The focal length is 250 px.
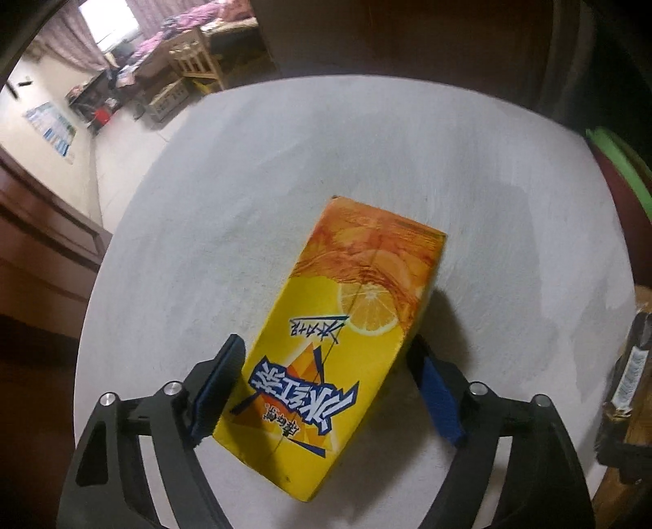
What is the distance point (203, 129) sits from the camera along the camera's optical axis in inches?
10.20

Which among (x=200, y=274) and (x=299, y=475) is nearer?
(x=299, y=475)

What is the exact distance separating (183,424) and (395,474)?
12.2 cm

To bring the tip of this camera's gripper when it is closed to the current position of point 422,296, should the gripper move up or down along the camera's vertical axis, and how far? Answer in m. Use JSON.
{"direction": "up", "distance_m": 0.028}

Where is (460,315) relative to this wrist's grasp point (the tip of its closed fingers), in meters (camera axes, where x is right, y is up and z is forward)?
(0.085, 0.012, 0.010)

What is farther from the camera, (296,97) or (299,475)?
(296,97)

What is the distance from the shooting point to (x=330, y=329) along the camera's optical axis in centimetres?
9.9

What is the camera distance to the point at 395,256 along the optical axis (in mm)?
101

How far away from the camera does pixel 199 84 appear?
1.06 m

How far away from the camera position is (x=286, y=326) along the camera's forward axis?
0.341 ft

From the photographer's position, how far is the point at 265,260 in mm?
175

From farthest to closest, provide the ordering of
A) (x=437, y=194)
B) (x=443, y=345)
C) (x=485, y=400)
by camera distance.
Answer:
(x=437, y=194) > (x=443, y=345) > (x=485, y=400)

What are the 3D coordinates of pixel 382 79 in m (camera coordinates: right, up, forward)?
(0.072, 0.251, 0.239)

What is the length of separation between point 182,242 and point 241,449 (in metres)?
0.18

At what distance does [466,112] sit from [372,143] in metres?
0.13

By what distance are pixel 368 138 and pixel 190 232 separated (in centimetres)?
18.1

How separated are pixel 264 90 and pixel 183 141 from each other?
0.13 m

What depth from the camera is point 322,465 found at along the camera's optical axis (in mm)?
80

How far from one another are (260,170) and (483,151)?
21.0 centimetres

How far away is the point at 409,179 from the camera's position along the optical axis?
0.591ft

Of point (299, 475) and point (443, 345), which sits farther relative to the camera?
point (443, 345)

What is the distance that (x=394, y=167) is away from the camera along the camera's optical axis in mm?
186

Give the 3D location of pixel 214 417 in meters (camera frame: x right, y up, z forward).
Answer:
(-0.043, -0.053, 0.079)

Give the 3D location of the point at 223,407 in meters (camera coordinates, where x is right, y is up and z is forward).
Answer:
(-0.042, -0.053, 0.088)

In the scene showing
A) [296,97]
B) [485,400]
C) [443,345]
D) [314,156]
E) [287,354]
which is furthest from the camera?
[296,97]

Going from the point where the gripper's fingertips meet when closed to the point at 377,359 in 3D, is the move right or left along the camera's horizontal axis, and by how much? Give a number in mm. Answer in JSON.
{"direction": "right", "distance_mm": 20}

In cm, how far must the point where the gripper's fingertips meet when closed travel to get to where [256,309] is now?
5.8
